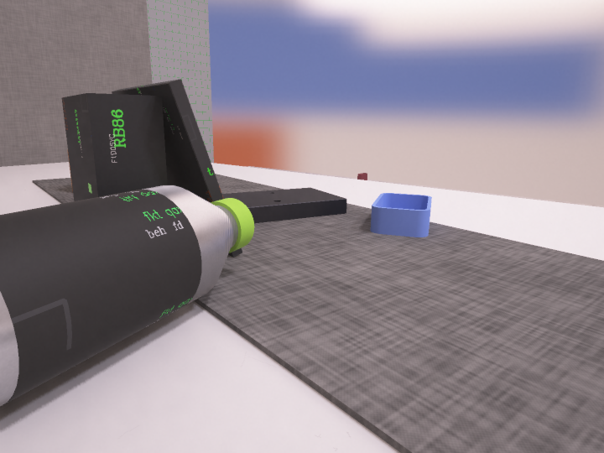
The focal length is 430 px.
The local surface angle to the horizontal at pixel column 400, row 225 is 90°.
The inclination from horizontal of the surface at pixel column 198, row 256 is 85°.
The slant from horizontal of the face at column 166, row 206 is 34°.
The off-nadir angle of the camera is 76°.
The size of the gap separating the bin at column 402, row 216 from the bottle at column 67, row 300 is 12.8 cm.
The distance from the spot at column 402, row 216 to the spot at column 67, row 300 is 25.3 cm.
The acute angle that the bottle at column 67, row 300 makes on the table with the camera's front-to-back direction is 27°.
